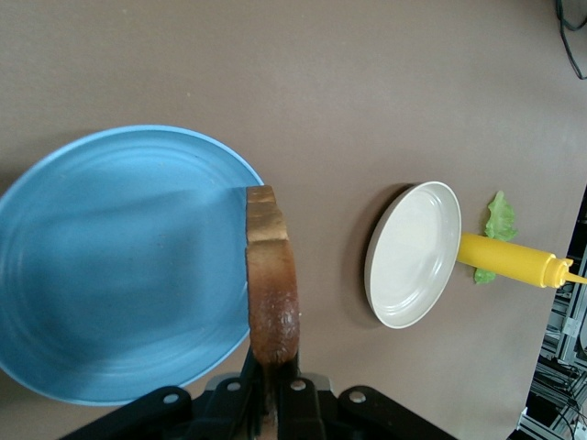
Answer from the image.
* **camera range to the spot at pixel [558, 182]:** 83.9 centimeters
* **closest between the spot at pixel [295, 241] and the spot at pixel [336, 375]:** the spot at pixel [295, 241]
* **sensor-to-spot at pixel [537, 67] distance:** 61.3 centimeters
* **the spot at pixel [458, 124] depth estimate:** 49.1 centimeters
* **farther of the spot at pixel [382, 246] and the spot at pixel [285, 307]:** the spot at pixel [382, 246]
